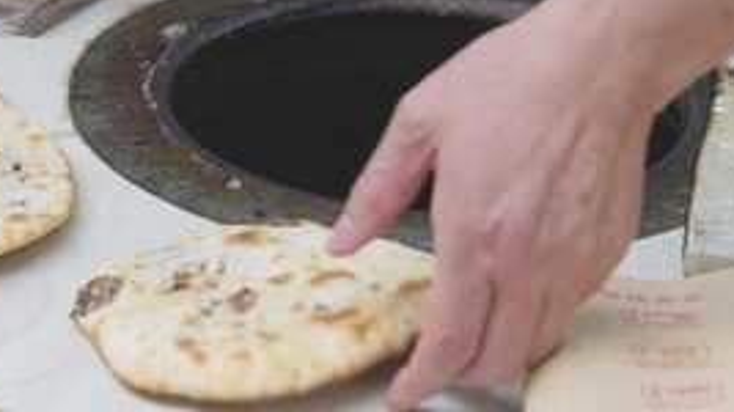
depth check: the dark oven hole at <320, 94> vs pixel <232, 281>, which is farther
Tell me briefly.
The dark oven hole at <320, 94> is farther.

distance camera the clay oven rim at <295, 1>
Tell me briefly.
Roughly 1.62 metres from the viewpoint.

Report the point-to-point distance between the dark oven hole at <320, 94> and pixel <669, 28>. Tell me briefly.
0.50 metres

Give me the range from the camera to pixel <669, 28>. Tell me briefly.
1.22 metres or so.

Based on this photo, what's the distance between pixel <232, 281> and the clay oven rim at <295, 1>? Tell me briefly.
Close to 0.34 metres.

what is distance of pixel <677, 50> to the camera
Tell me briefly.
Estimated at 1.22 metres.

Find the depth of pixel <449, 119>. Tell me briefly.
I'd say 1.22 metres.

